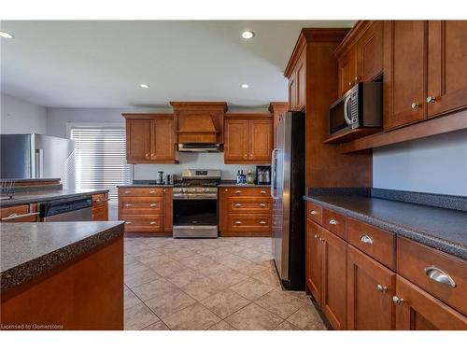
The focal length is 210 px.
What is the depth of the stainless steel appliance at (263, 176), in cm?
408.6
